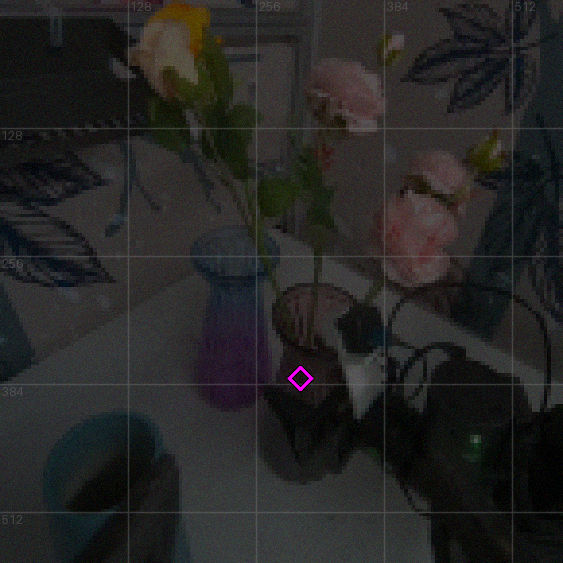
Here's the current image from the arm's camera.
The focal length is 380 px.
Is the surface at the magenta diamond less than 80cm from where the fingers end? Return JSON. {"result": true}
